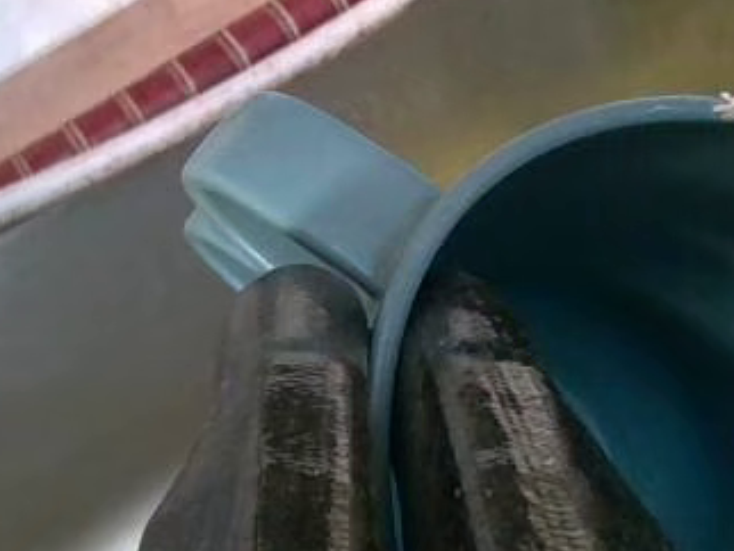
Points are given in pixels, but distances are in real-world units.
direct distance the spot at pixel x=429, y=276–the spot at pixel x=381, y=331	1 centimetre.
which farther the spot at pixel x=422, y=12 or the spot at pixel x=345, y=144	The spot at pixel x=422, y=12.
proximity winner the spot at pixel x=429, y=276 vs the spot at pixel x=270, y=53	The spot at pixel x=429, y=276.
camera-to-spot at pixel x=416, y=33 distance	30 centimetres.
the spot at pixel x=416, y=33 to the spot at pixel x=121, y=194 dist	11 centimetres.
